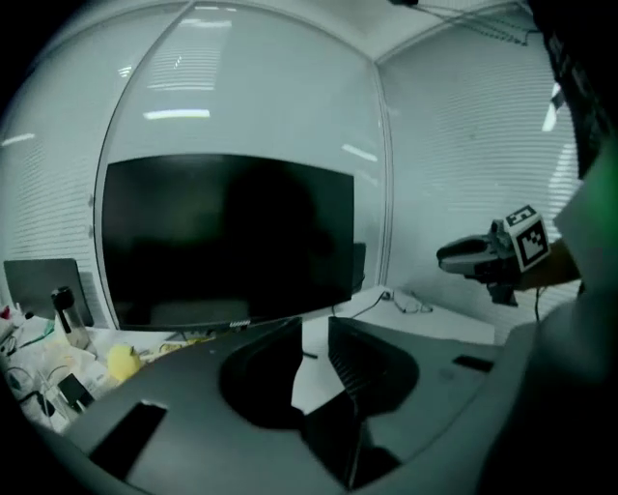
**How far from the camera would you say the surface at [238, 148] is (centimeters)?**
Depth: 38.0 cm.

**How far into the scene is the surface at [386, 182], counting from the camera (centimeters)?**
Depth: 73.6 cm.

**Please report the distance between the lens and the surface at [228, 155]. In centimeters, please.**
Approximately 24.2 cm.

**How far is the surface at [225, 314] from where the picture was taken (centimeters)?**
Roughly 26.8 cm.

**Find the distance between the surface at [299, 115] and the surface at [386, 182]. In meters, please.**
The distance is about 0.568 m.

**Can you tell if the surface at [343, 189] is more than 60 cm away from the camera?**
no

